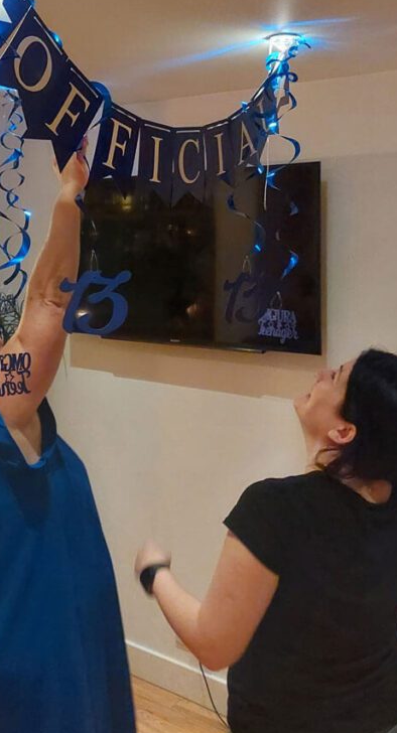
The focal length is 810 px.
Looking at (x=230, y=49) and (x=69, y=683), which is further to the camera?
(x=230, y=49)

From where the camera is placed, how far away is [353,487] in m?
1.40

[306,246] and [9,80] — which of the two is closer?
[9,80]

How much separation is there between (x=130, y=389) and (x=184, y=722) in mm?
998

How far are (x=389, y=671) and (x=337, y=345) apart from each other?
953 millimetres

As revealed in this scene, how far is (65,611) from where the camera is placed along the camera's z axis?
58.4 inches

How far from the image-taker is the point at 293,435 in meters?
2.18

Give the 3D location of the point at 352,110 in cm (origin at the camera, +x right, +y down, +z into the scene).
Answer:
(40, -67, 212)

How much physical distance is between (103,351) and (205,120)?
1.96 feet

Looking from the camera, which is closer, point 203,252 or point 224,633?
point 224,633

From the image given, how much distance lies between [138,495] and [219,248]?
2.13 feet

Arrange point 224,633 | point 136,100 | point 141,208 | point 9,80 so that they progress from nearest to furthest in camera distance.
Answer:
point 9,80 < point 224,633 < point 141,208 < point 136,100

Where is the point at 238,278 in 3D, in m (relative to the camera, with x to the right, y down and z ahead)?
(0.09, -0.21, 1.92)

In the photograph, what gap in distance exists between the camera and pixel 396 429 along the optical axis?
1.37m

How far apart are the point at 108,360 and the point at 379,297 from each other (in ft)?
2.48

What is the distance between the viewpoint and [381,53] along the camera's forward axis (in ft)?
6.25

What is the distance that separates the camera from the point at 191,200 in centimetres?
187

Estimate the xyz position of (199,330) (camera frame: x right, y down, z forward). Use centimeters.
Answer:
(0, -9, 199)

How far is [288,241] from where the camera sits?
6.51 feet

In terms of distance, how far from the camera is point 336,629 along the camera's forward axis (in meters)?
1.40

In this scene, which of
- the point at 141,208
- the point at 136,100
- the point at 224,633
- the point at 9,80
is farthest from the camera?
the point at 136,100

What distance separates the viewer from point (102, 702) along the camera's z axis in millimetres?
1567

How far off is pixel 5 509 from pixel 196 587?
94 cm
